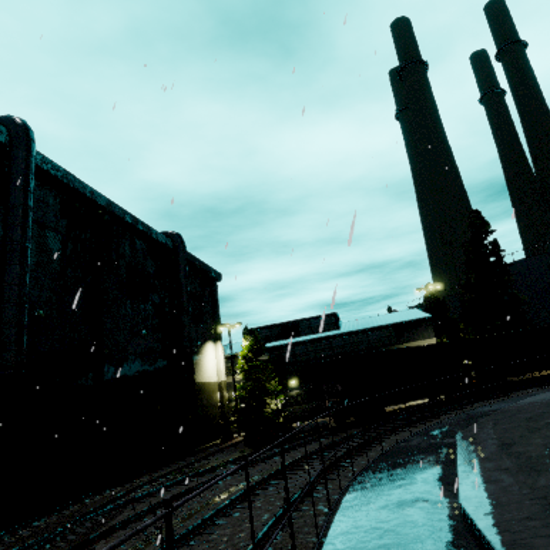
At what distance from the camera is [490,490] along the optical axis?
961 cm

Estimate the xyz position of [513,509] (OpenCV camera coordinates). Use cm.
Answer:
(434, 423, 822)

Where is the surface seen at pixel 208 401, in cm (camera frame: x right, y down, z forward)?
(-551, 1091, 4276)

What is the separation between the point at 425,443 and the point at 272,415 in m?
28.5

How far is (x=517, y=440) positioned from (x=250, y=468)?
11.3 metres

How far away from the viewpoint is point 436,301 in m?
60.7

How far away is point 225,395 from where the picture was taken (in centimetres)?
4587

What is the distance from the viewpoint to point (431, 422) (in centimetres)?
2454

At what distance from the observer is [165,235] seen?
37.6 m

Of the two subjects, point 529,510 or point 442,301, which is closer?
point 529,510

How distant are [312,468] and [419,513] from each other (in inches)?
319

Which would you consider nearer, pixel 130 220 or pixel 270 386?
pixel 130 220

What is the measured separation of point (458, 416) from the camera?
25158 millimetres

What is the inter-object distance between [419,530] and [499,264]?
47.9 m

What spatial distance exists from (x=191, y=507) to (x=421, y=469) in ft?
23.5

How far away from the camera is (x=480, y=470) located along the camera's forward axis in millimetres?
11451

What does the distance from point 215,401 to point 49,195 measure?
83.9 ft

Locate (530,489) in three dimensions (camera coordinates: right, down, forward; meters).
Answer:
(5.19, 4.33, 9.09)

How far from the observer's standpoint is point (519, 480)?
32.3 ft

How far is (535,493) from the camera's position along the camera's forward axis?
8771mm

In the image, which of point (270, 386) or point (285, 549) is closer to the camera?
point (285, 549)

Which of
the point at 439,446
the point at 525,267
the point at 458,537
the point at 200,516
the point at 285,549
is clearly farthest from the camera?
the point at 525,267

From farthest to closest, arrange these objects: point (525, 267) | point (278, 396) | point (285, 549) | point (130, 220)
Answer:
point (525, 267)
point (278, 396)
point (130, 220)
point (285, 549)
